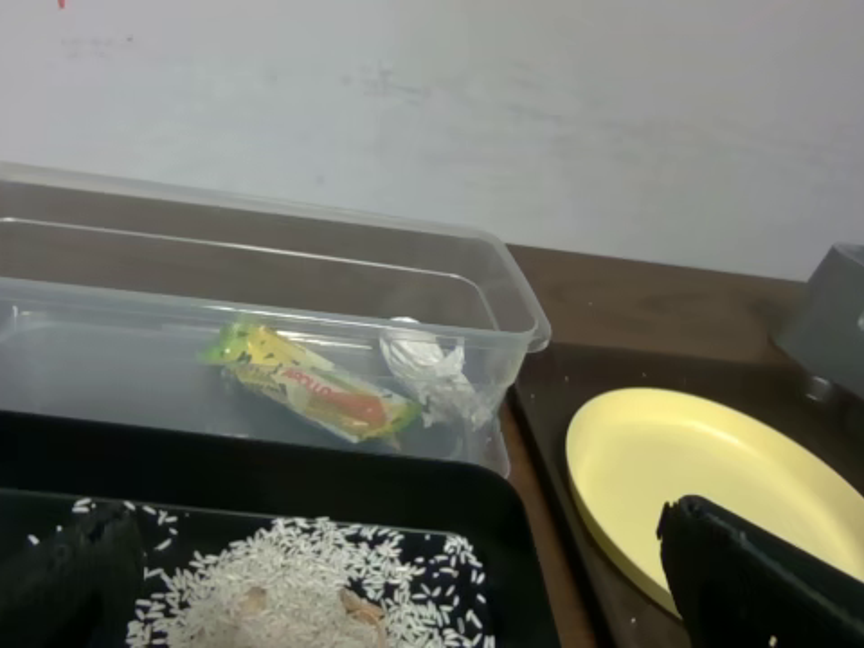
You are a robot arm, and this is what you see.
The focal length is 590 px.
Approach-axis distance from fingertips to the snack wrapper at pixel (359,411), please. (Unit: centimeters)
Approximately 17.1 centimeters
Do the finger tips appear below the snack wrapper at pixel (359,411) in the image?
Yes
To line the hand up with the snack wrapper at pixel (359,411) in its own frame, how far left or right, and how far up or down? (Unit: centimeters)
Left 1.8 centimeters and down 9.4 centimeters
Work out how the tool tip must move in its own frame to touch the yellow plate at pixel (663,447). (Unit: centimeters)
Right 17.3 centimeters, down 16.6 centimeters and forward 23.5 centimeters
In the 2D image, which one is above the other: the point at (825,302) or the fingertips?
The point at (825,302)
